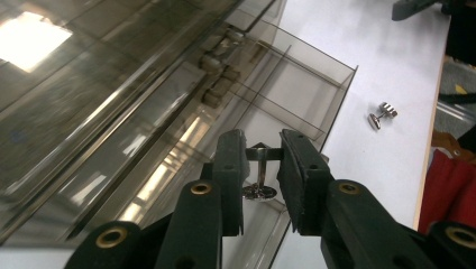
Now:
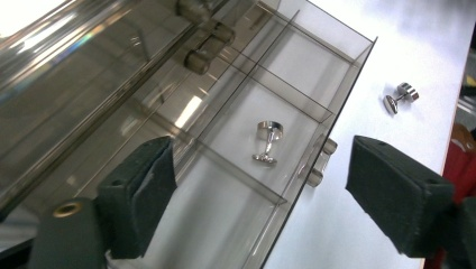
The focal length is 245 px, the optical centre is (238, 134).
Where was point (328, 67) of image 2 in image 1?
[318, 92]
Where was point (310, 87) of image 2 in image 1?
[304, 111]
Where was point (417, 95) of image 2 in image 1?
[395, 113]
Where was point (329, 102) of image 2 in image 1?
[320, 123]
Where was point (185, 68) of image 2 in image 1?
[202, 104]
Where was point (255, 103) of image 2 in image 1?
[257, 126]
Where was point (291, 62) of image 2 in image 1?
[286, 89]
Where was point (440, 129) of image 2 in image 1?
[419, 140]
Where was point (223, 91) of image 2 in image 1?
[230, 117]
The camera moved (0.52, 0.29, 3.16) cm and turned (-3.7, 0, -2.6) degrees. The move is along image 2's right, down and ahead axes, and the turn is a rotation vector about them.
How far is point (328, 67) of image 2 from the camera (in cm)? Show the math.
Same point in image 1: (318, 92)
Lens distortion: small
Without the rotation = (318, 92) rotated by (3.7, 0, 2.6) degrees = (321, 79)
Parallax in y = 79 - 67 = 12 px
Pixels from centre = 79 - 134 = -55 px
Depth = (focal length * move down - pixels from centre * move ahead) / parallax = (245 * 0.29 - (-55) * 3.16) / 12 = (71.05 - (-173.8)) / 12 = 244.85 / 12 = 20.4 cm
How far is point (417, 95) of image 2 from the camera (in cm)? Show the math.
Same point in image 1: (395, 113)
Lens distortion: small
Without the rotation = (395, 113) rotated by (3.7, 0, 2.6) degrees = (397, 104)
Parallax in x = 397 - 417 = -20 px
Pixels from centre = 397 - 238 = 159 px
Depth = (focal length * move right - pixels from centre * move ahead) / parallax = (245 * 0.52 - 159 * 3.16) / (-20) = (127.4 - 502.44) / (-20) = -375.04 / (-20) = 18.8 cm
